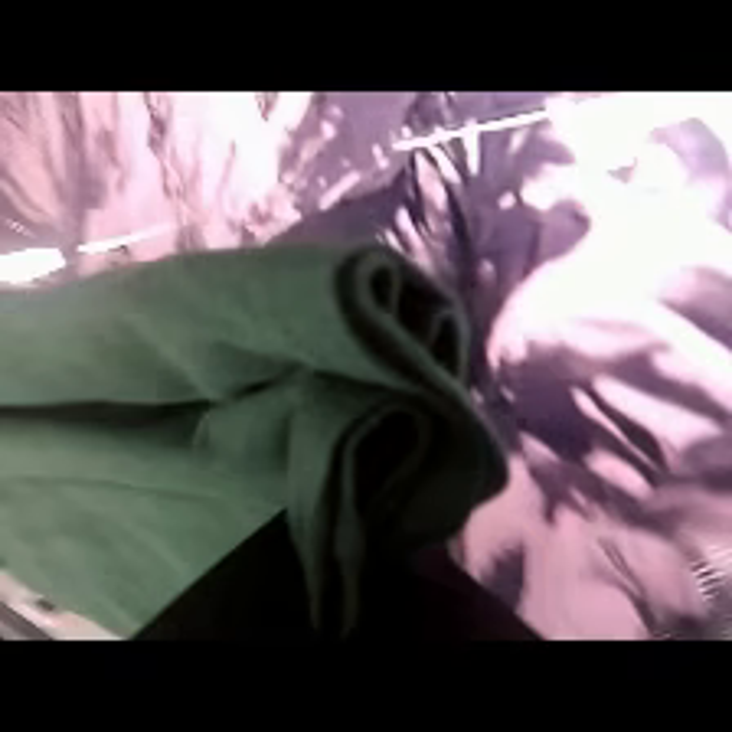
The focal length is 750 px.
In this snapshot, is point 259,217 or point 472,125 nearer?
point 472,125

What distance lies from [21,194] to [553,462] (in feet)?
0.610

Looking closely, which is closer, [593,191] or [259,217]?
[593,191]

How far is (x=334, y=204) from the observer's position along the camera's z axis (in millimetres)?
144

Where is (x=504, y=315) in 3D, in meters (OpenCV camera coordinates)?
(0.033, -0.016, 0.132)

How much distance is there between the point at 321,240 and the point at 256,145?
2.3 cm

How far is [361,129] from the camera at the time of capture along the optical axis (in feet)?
0.422

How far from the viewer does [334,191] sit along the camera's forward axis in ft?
0.467

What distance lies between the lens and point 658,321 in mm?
113

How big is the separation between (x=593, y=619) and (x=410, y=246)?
91 millimetres

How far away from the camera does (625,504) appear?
13.9 centimetres

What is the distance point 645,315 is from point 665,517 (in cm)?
4.2

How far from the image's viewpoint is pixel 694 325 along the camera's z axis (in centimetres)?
10.9

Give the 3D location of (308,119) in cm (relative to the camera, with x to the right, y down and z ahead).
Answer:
(-0.2, -5.2, 13.5)

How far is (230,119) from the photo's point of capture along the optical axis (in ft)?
0.492

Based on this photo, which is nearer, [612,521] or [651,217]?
[651,217]

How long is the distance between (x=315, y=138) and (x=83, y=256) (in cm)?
12.0

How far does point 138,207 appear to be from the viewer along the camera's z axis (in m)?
0.195

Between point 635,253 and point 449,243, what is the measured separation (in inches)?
1.30

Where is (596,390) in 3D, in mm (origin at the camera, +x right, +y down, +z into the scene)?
(48, -3, 128)

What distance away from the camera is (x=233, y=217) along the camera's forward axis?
17.0cm
